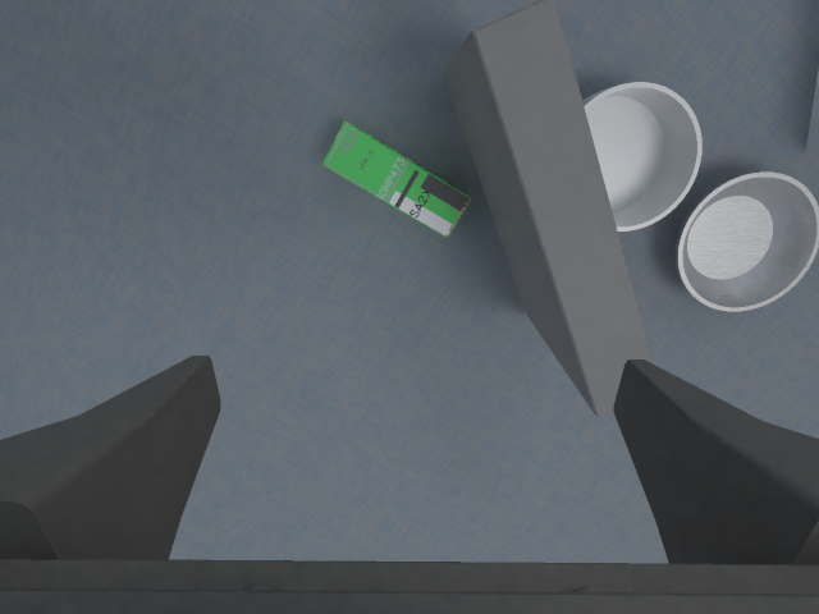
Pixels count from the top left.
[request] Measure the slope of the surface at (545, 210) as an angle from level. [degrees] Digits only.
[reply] 0
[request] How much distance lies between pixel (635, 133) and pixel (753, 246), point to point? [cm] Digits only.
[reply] 10.2
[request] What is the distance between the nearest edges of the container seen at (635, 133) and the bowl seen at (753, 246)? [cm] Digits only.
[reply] 1.5
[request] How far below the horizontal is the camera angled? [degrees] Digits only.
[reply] 71
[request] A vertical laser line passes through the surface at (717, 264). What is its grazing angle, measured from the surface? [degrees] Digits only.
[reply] 90
